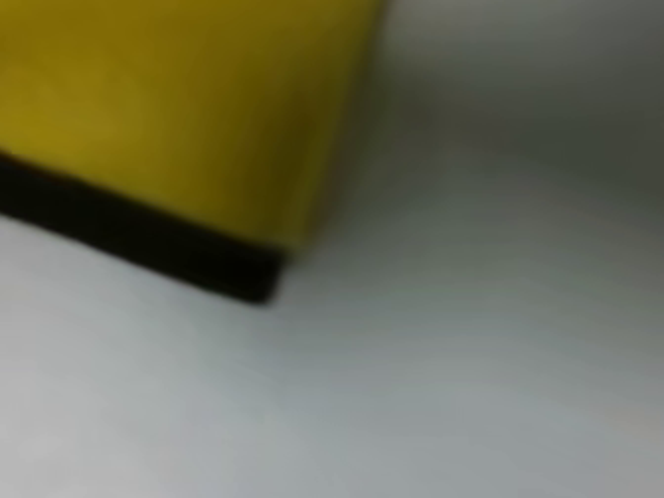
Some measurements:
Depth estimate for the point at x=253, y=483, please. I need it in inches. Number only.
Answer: 8.0
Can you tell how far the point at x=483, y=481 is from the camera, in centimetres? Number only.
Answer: 20.3
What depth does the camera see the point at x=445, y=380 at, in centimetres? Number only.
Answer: 20.1
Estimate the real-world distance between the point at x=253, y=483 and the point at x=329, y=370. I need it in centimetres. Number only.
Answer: 2.3
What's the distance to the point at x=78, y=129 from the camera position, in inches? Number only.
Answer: 7.8
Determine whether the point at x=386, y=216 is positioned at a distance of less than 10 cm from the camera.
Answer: no
